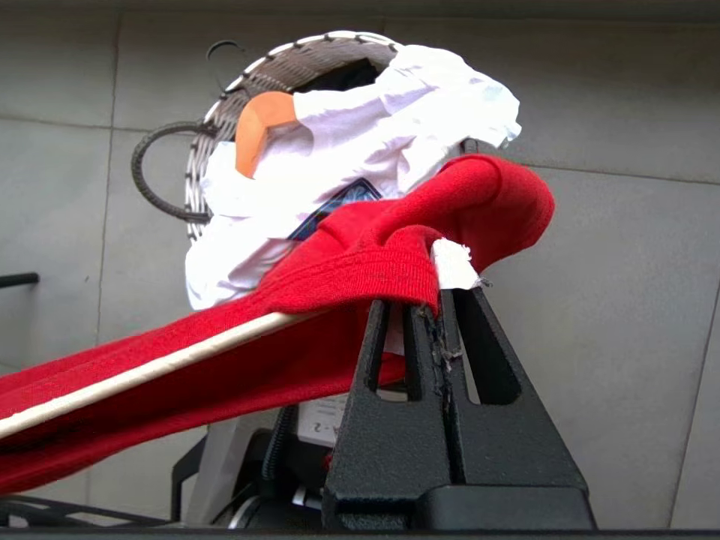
The point at 664,388 or the point at 28,49: which one is farther away from the camera? Reply in plain English.
Of the point at 664,388 and the point at 28,49, the one farther from the camera is the point at 28,49.
How far does the camera sit from the point at 632,418? Round it. Reply in plain English.
The depth of the point at 632,418 is 30 inches.
Find the depth of the point at 672,85. Round it. Reply in plain English.
The camera sees the point at 672,85 at a depth of 28 inches.
depth from camera for the point at 244,186
Round it. Reply in plain English.
Measured from the camera, the point at 244,186 is 24 inches away.
